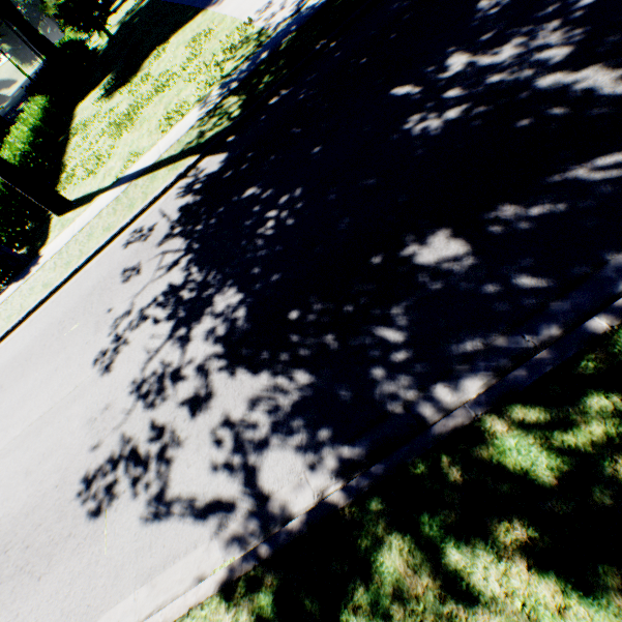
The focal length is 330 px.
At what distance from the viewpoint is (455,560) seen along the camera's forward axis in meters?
2.64

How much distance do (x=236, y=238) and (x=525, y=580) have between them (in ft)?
19.8

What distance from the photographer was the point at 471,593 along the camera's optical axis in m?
2.52

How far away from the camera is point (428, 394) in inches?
134

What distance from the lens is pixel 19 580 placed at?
5106mm

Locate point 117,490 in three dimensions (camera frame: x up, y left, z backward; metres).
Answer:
(-2.66, 2.87, -4.98)

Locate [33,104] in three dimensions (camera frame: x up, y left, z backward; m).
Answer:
(14.70, 19.70, -23.60)

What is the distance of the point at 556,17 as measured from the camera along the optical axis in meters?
4.88

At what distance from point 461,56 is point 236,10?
1393 cm

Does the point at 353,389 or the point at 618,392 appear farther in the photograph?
the point at 353,389

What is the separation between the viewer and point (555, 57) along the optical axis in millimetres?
4549

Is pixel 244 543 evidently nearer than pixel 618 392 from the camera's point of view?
No

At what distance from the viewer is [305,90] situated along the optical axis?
7837 millimetres

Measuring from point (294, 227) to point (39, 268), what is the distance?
411 inches

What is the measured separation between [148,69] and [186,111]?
33.5ft

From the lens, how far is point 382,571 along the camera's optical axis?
2.85 m

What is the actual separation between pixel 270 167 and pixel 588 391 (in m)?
6.49

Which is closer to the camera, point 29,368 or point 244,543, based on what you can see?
point 244,543

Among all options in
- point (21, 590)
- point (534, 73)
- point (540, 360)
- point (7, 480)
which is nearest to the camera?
point (540, 360)

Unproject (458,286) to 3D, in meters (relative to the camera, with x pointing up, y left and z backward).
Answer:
(0.28, -1.70, -3.77)

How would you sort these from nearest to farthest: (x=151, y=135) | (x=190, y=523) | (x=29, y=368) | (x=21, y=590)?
(x=190, y=523) → (x=21, y=590) → (x=29, y=368) → (x=151, y=135)

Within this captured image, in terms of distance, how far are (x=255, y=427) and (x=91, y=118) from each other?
2357cm

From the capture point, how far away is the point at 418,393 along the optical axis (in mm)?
3468
